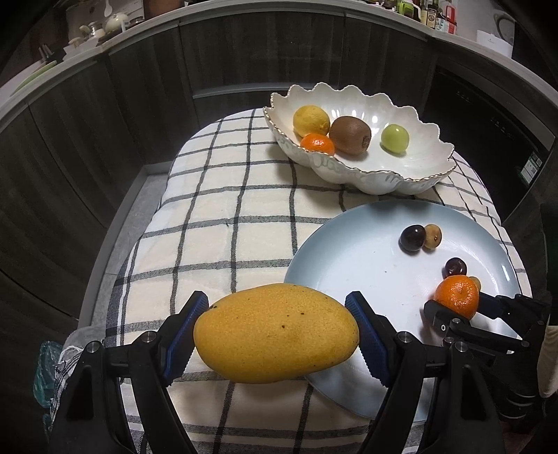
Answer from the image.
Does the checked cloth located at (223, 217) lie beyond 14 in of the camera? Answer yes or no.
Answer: No.
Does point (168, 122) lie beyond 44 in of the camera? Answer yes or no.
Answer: No.
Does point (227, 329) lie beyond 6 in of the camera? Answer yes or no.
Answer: No.
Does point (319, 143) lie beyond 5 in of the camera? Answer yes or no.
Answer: Yes.
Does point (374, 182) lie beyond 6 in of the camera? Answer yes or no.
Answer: Yes.
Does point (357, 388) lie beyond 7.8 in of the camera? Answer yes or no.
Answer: No.
